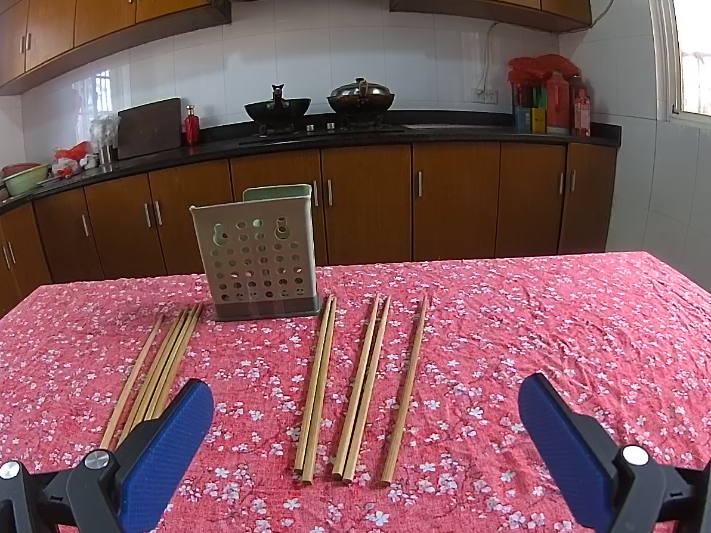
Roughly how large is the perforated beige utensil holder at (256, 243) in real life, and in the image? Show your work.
True size: about 15.5 cm
Edges: (250, 188), (260, 318)
Apparent size = sqrt((260 - 250)^2 + (318 - 188)^2) = 130 px
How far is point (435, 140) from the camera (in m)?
1.467
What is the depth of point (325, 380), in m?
0.324
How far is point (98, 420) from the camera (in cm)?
25.6
